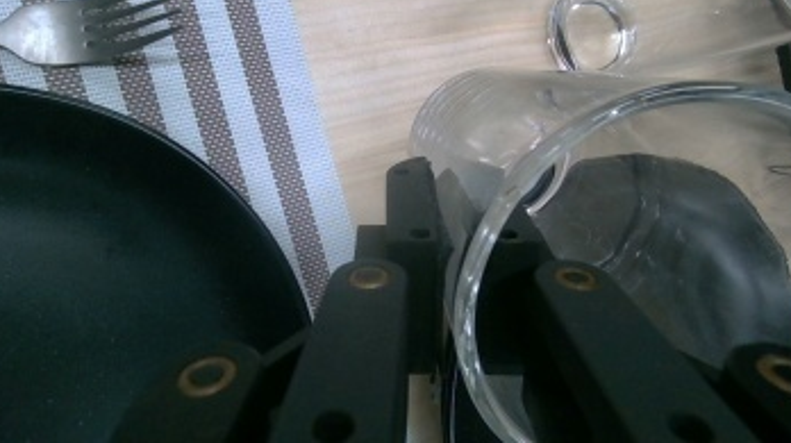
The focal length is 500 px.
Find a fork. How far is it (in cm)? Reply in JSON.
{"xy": [60, 32], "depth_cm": 17.6}
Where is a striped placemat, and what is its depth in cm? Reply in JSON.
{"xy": [214, 85], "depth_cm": 19.6}
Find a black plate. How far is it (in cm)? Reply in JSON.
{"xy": [101, 264], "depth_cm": 17.1}
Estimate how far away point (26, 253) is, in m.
0.163
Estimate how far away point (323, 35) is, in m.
0.213
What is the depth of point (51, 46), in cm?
17.5
